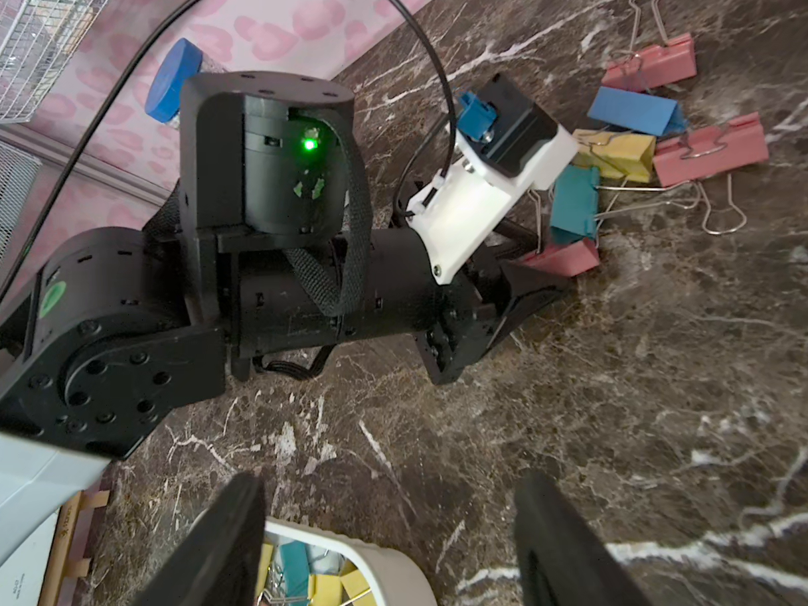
Input: Measure how far the pink binder clip located at <716, 149> is from the gripper's fingertips. Report lengths in centimeters. Round it.
Output: 26
